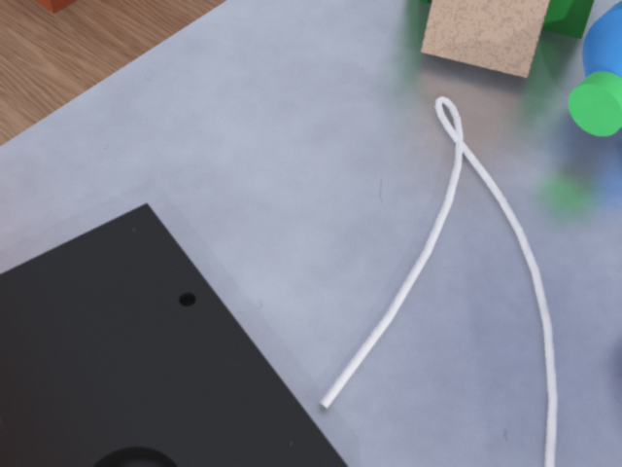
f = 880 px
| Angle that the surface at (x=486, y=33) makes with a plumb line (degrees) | 24 |
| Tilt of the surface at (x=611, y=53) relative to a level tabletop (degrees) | 46 |
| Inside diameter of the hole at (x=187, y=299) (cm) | 0.8 |
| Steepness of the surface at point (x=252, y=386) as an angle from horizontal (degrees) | 0 |
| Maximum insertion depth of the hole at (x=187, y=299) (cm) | 0.5 |
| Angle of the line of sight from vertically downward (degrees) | 38 |
